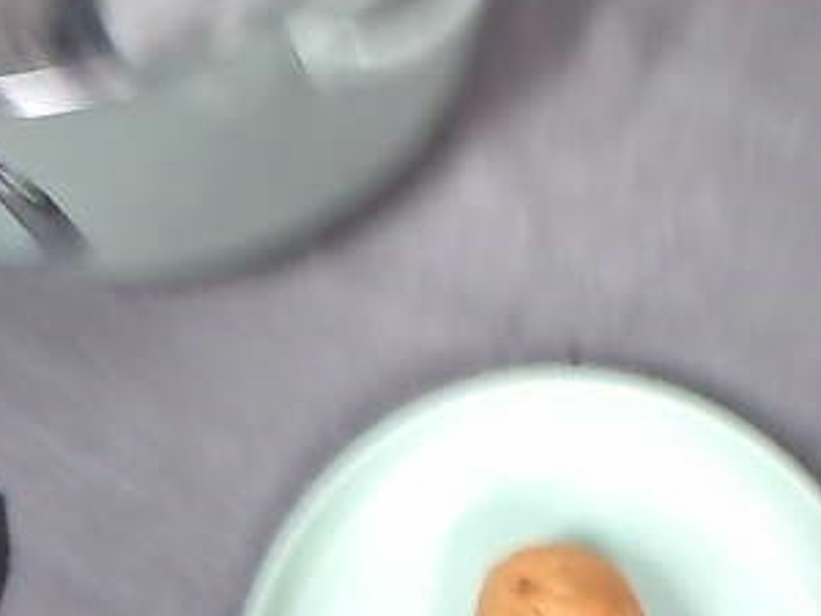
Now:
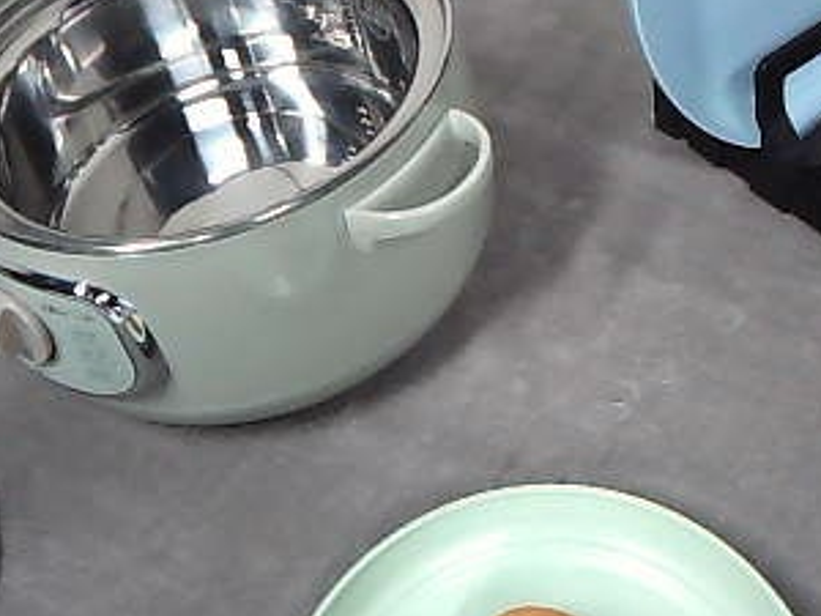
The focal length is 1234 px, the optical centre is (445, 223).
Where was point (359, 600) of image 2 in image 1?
[336, 519]
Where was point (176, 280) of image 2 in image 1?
[79, 144]
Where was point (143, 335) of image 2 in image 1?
[43, 202]
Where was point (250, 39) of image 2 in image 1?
out of view
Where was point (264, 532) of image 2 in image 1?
[217, 411]
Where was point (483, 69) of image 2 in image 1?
out of view
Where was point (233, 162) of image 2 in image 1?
out of view
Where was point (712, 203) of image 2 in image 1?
out of view
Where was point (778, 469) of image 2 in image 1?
out of view
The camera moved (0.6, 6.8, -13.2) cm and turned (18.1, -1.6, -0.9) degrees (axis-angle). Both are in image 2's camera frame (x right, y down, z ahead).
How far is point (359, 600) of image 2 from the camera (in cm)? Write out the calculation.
Match in image 1: (336, 519)
Lens distortion: small
Corrected for the turn = (336, 519) rotated by (-18.1, 1.6, 0.9) degrees = (349, 979)
Parallax in y = 979 - 600 = 379 px
Pixels from centre = 979 - 223 = 756 px
Depth = (focal length * move down - pixels from centre * move ahead) / parallax = (1234 * 6.8 - 756 * (-13.2)) / 379 = (8391.2 - (-9979.2)) / 379 = 18370.4 / 379 = 48.5 cm
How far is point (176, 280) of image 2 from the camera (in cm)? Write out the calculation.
Match in image 1: (79, 144)
Lens distortion: small
Corrected for the turn = (79, 144) rotated by (-18.1, 1.6, 0.9) degrees = (104, 534)
Parallax in y = 534 - 280 = 254 px
Pixels from centre = 534 - 223 = 311 px
Depth = (focal length * move down - pixels from centre * move ahead) / parallax = (1234 * 6.8 - 311 * (-13.2)) / 254 = (8391.2 - (-4105.2)) / 254 = 12496.4 / 254 = 49.2 cm
